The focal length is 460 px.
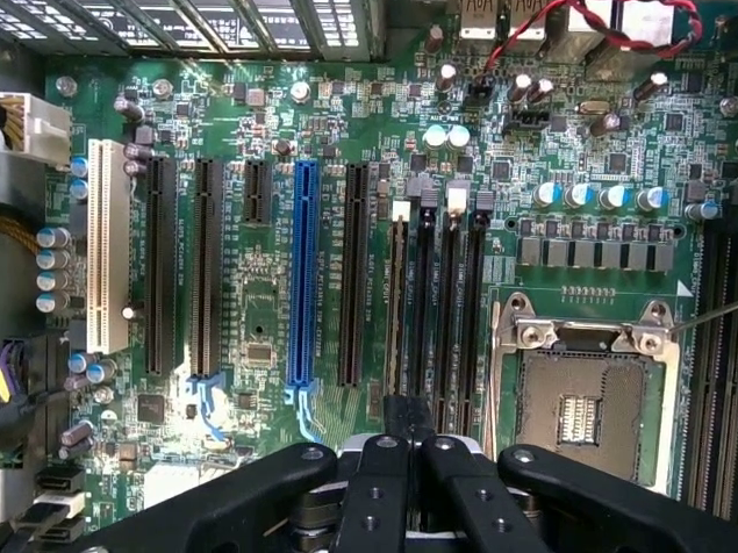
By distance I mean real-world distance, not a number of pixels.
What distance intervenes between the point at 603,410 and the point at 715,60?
0.476ft

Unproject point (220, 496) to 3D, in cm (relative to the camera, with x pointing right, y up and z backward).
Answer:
(-2.8, -4.2, -8.5)

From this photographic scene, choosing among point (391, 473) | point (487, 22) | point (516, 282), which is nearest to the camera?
point (391, 473)

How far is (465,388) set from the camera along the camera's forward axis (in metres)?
0.187

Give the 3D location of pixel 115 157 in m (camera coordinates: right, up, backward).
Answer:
(-0.100, 0.047, -0.179)

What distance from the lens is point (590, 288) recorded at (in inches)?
7.25

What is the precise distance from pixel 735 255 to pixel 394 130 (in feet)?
0.470

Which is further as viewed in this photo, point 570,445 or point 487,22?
point 570,445

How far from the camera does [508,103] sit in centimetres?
18.2

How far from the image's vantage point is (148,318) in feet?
0.612

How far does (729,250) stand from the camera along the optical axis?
0.587ft

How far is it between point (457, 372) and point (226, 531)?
122 millimetres

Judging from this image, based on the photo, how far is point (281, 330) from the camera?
0.192 metres

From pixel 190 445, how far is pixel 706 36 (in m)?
0.267

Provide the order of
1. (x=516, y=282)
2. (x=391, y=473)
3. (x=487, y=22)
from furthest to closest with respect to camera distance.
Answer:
(x=516, y=282) > (x=487, y=22) > (x=391, y=473)

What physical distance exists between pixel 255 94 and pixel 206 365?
0.369 feet

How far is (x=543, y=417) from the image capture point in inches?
7.36

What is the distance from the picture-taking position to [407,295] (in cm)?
18.6

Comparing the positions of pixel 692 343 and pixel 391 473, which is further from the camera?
pixel 692 343

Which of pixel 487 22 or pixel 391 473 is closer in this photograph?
pixel 391 473

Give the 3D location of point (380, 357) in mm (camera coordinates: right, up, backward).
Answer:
(5, -34, -190)

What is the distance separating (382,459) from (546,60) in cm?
16.2

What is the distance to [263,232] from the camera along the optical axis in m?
0.190
